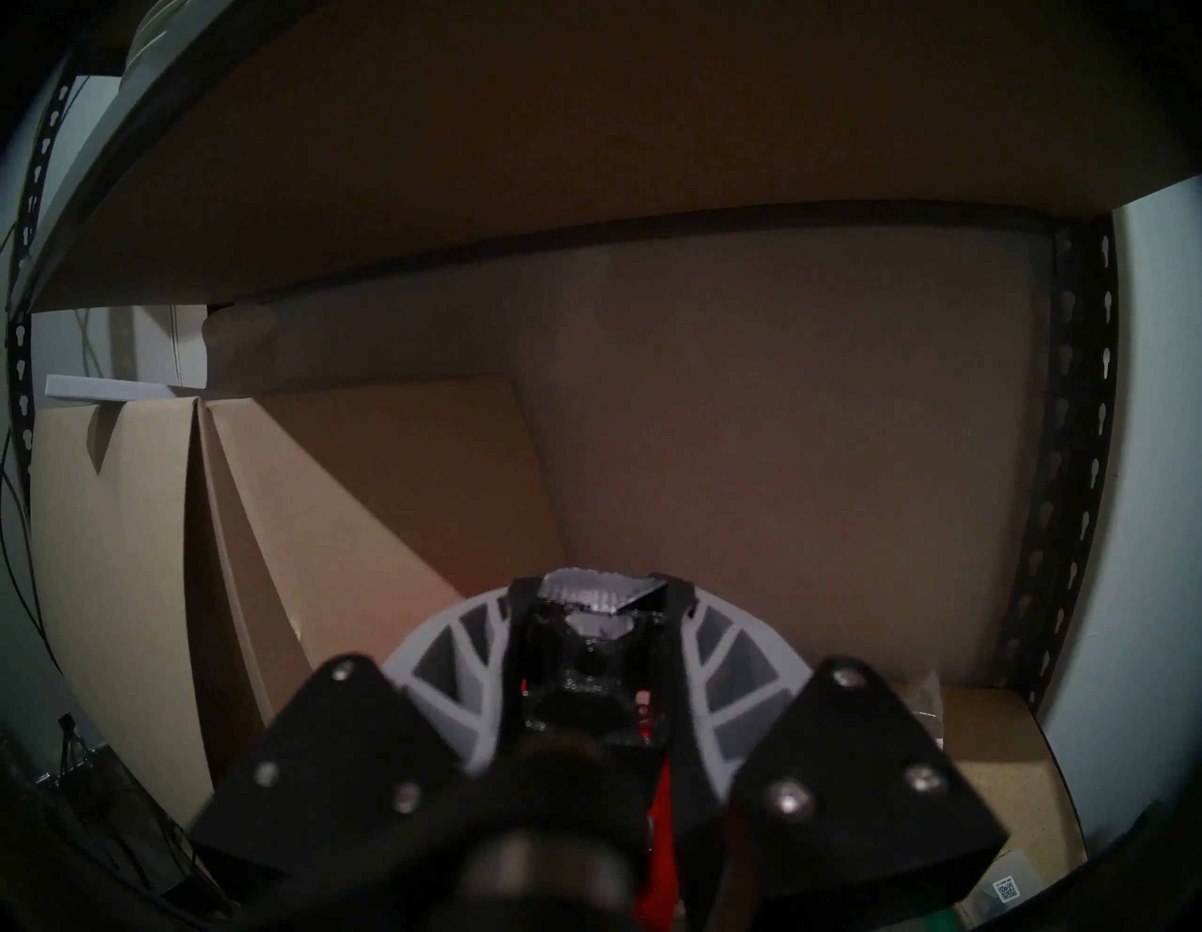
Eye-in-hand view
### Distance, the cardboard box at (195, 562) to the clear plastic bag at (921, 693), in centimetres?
37.1 cm

